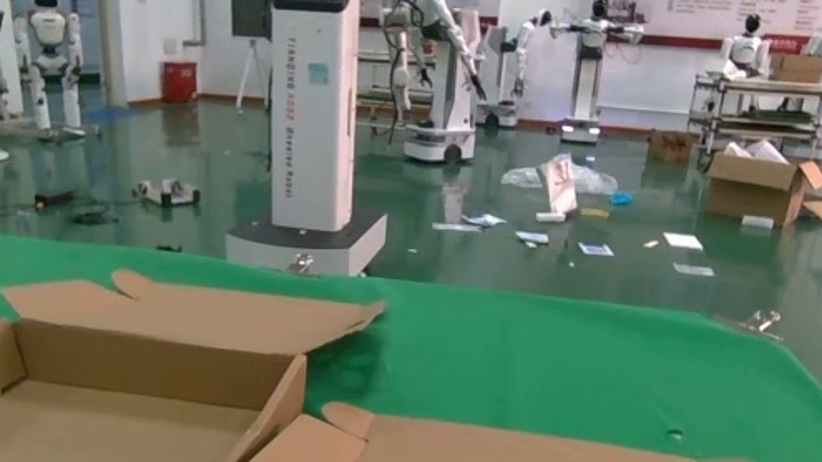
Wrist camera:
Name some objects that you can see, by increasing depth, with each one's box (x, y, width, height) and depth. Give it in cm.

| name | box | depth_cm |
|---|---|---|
| white mobile robot | [133, 179, 68, 29] | 409.6 |
| clear plastic bag | [502, 165, 116, 31] | 487.1 |
| white humanoid robot | [706, 15, 65, 98] | 534.9 |
| white mobile robot | [478, 10, 75, 118] | 635.8 |
| red bin | [161, 61, 37, 42] | 681.3 |

